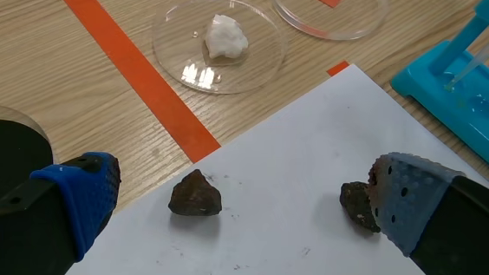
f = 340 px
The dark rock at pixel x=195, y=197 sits 16.4 centimeters from the camera.
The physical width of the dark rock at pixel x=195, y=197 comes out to 2.2 centimeters.
